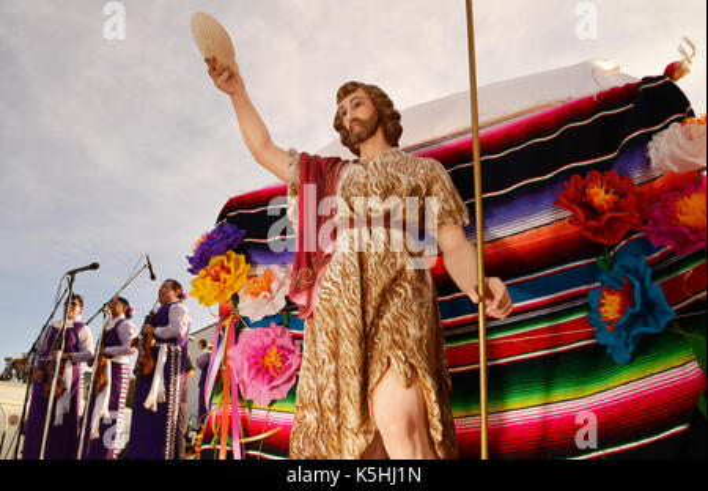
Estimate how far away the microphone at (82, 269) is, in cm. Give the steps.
Edges: (66, 273), (99, 265)
Physical size across the line of sight: about 19.6 cm
Size in the image = sqrt((99 - 66)^2 + (273 - 265)^2) = 34 px
Focal length: about 520 px
Depth = focal length * physical size / size in the image = 520 * 19.6 / 34 = 299.8 cm
